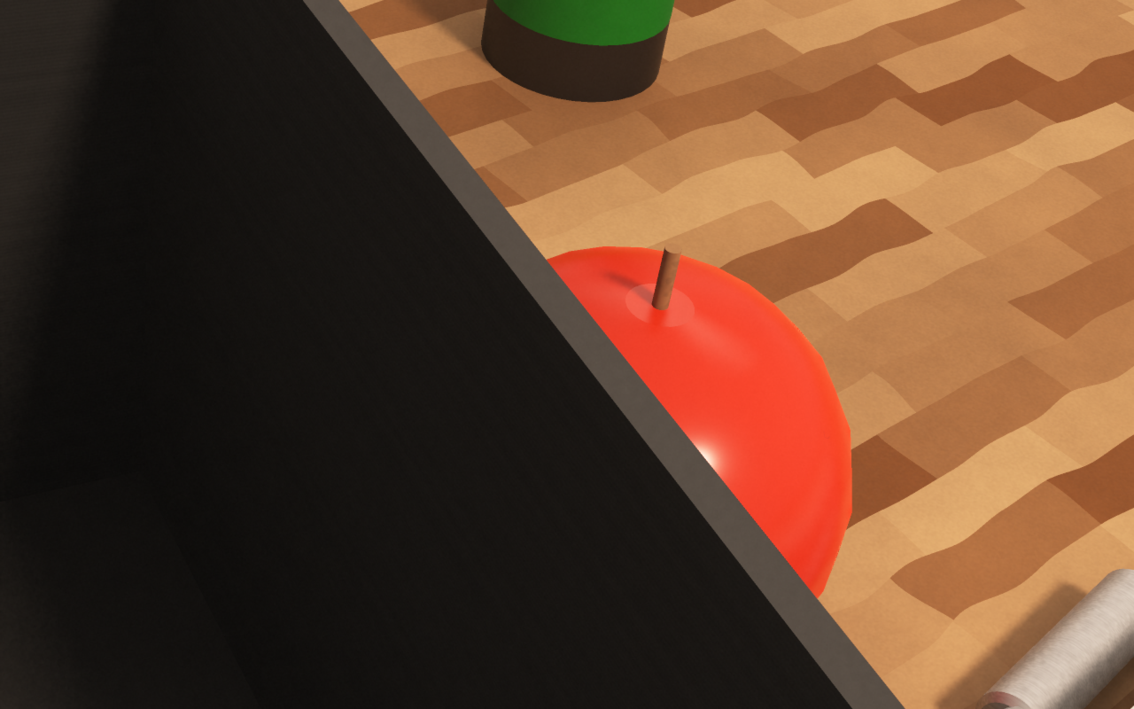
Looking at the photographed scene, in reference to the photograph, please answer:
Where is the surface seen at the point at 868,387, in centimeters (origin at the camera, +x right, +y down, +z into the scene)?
(5.9, 0.6, 39.3)

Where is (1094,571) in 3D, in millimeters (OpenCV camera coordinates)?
(95, 39, 361)

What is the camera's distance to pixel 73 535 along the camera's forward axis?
0.324m

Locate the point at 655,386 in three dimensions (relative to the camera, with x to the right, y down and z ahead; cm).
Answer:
(1.2, 0.5, 28.0)

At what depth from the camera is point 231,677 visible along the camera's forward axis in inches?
12.05

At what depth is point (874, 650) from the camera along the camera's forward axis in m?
0.336

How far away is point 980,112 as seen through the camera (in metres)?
0.485

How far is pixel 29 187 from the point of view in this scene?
0.960 ft

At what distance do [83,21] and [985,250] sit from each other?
225 mm

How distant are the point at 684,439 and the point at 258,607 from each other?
12.7 cm

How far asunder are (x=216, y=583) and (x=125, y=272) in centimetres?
5.0

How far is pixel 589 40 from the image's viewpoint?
1.475ft

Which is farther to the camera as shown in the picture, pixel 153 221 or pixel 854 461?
pixel 854 461

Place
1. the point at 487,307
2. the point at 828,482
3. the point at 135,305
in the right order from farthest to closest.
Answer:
the point at 135,305
the point at 828,482
the point at 487,307

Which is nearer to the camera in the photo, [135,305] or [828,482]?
[828,482]

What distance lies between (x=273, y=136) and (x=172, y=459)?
85 mm

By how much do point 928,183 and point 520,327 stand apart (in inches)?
10.71

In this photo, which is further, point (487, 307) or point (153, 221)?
point (153, 221)

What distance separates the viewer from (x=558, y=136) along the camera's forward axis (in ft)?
1.465

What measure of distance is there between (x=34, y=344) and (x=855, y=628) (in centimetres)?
14.2

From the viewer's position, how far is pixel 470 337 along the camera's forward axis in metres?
0.211

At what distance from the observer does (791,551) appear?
287 millimetres

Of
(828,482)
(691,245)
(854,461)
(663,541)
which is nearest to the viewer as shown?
(663,541)
